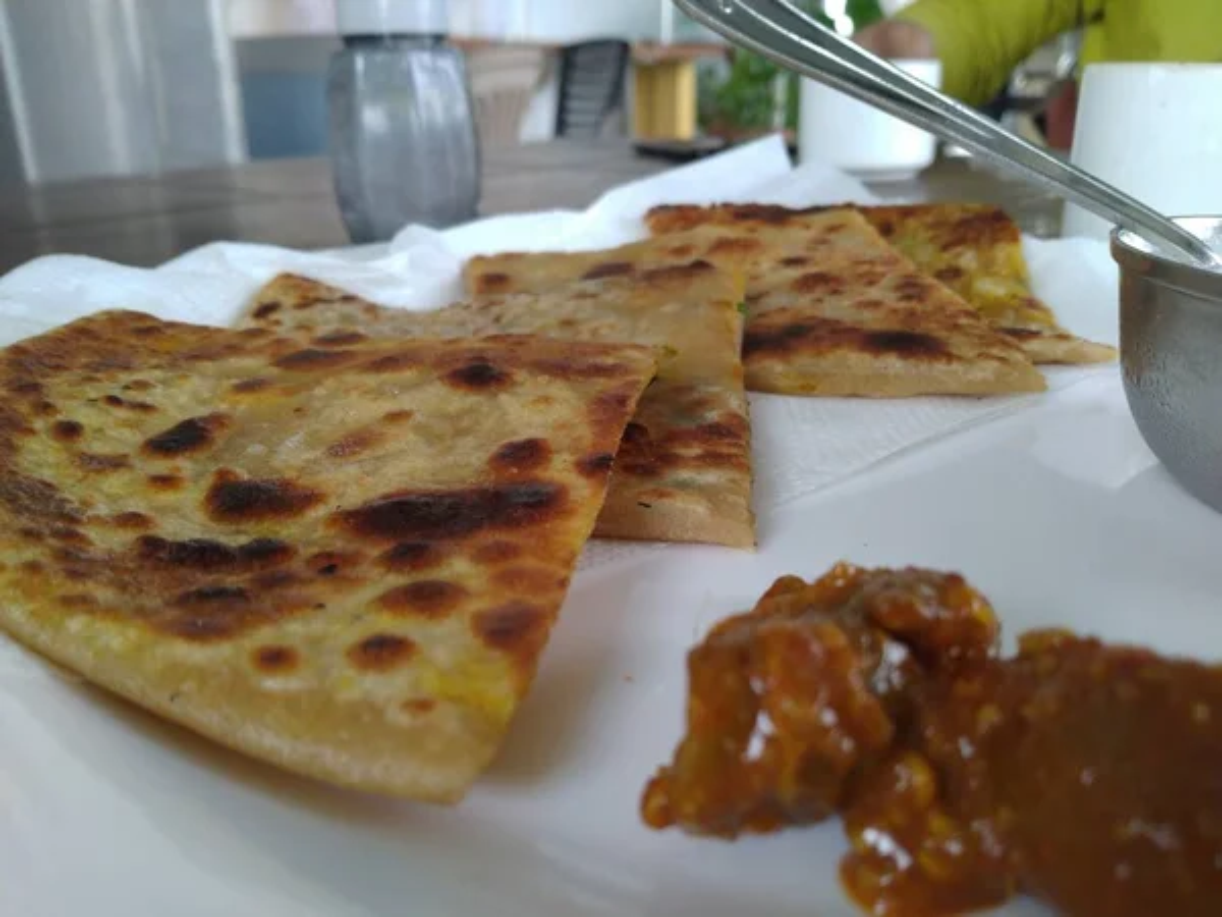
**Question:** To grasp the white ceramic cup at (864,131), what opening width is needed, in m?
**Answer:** ~0.078 m.

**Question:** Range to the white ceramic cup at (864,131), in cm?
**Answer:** ~94.1 cm.

